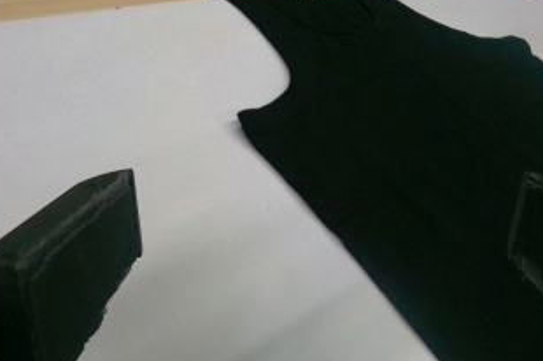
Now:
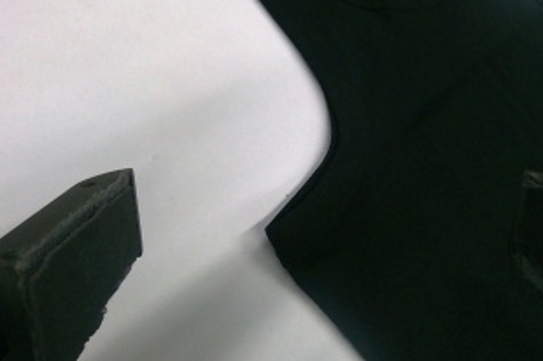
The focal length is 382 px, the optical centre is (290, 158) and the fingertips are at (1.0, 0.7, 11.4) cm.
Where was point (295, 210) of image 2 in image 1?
[258, 110]
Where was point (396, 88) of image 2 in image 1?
[338, 69]
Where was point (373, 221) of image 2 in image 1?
[309, 124]
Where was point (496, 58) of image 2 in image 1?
[419, 63]
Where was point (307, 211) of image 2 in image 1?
[266, 112]
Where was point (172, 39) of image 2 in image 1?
[198, 38]
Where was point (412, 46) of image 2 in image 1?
[355, 52]
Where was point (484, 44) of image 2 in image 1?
[410, 56]
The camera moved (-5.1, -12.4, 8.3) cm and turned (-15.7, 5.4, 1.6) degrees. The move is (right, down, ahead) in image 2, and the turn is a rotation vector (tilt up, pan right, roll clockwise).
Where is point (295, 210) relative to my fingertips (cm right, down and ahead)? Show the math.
Same point in image 1: (258, 110)
Lens distortion: small
Corrected for the turn = (258, 110) rotated by (15.7, -5.4, -1.6) degrees = (214, -3)
Shift in y = -3 - 210 = -213 px
Pixels from centre = -3 - 158 = -161 px
Depth = (focal length * move down - pixels from centre * move ahead) / shift = (382 * (-12.4) - (-161) * 8.3) / (-213) = (-4736.8 - (-1336.3)) / (-213) = -3400.5 / (-213) = 16.0 cm
Right of the camera = (x - centre x) * depth / focal length = (295 - 290) * 16.0 / 382 = 0.2 cm
Down from the camera = (y - centre y) * depth / focal length = (210 - 158) * 16.0 / 382 = 2.2 cm
From the fingertips = (right, down, depth) - fingertips = (0.2, 2.2, 16.0) - (1.0, 0.7, 11.4) = (-0.8, 1.5, 4.6) cm
Would the fingertips close on that exact spot? no
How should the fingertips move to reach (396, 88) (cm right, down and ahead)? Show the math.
Same point in image 1: (338, 69)
Lens distortion: small
Corrected for the turn = (338, 69) rotated by (15.7, -5.4, -1.6) degrees = (300, -52)
Shift in y = -52 - 88 = -140 px
Pixels from centre = -52 - 158 = -210 px
Depth = (focal length * move down - pixels from centre * move ahead) / shift = (382 * (-12.4) - (-210) * 8.3) / (-140) = (-4736.8 - (-1743)) / (-140) = -2993.8 / (-140) = 21.4 cm
Right of the camera = (x - centre x) * depth / focal length = (396 - 290) * 21.4 / 382 = 5.9 cm
Down from the camera = (y - centre y) * depth / focal length = (88 - 158) * 21.4 / 382 = -3.9 cm
From the fingertips = (right, down, depth) - fingertips = (5.9, -3.9, 21.4) - (1.0, 0.7, 11.4) = (4.9, -4.6, 10.0) cm
Would the fingertips close on that exact spot? no
